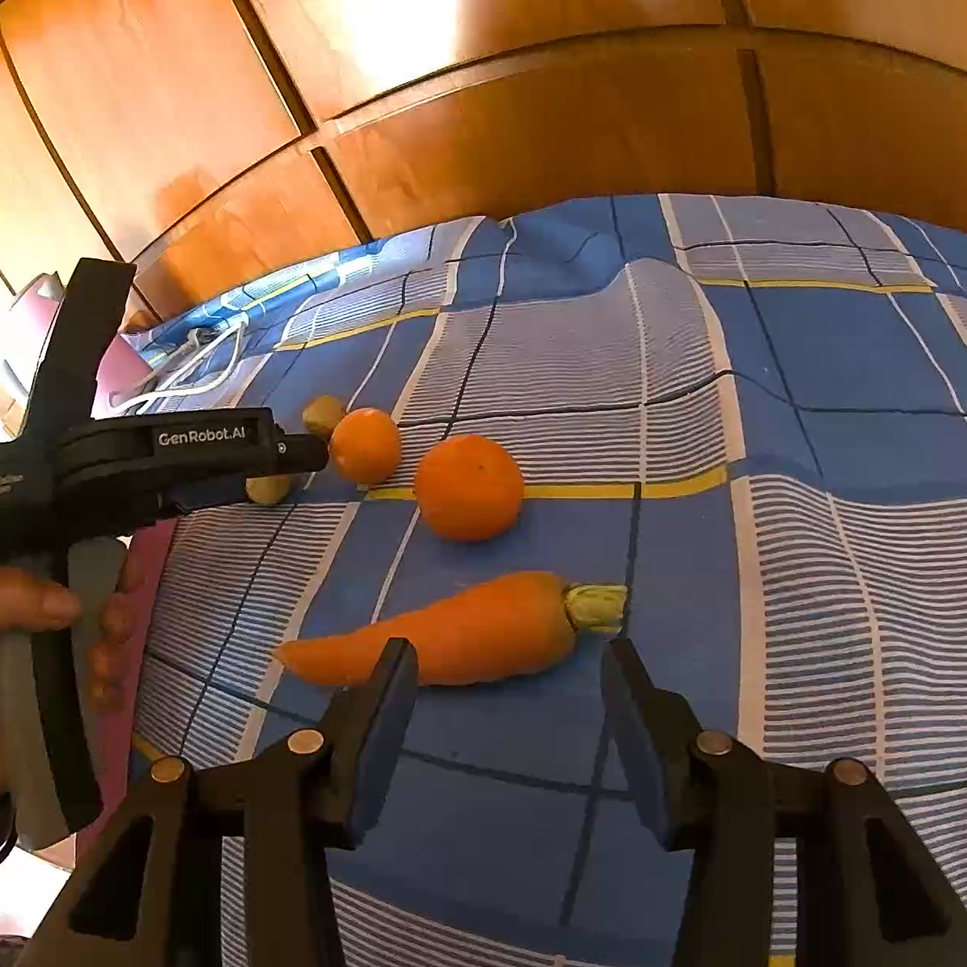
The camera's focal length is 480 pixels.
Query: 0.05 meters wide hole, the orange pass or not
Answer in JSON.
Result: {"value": true}
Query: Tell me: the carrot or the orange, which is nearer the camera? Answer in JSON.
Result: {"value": "carrot"}
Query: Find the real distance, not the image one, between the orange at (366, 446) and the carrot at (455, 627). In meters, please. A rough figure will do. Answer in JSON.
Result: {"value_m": 0.11}
